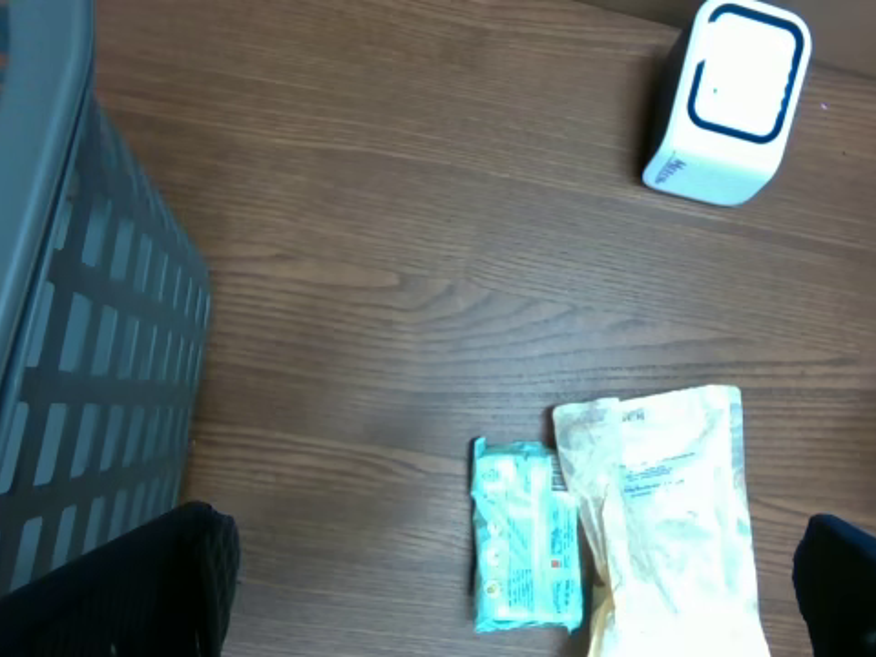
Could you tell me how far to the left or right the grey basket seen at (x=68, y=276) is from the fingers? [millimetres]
Something like 138 mm to the left.

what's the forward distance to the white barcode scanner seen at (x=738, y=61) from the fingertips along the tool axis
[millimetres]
It's 385 mm.

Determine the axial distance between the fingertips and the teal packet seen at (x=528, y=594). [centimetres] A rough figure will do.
I'd say 20 cm.

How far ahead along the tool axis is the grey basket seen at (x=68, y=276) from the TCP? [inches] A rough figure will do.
Something like 4 in.

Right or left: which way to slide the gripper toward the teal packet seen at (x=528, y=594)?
right

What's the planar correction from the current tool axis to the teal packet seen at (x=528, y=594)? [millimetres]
In the gripper frame, pointing the fingers straight at the teal packet seen at (x=528, y=594) calls for a shift of 11 mm to the right and 251 mm down.

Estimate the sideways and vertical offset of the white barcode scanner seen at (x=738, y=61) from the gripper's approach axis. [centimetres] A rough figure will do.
Shift 16 cm to the right and 6 cm up.

